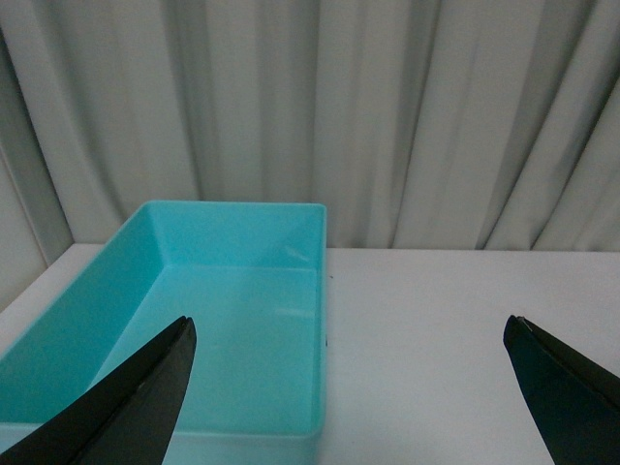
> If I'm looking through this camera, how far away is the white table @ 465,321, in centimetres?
47.8 centimetres.
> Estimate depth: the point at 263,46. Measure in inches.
It's about 17.7 inches away.
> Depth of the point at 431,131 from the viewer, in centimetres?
Looks like 48.9 centimetres.
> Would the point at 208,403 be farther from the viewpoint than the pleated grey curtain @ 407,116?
nope
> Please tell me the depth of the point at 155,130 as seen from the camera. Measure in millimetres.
Estimated at 494 millimetres.
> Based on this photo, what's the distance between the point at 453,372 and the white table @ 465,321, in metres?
Somewhere around 0.088 metres.
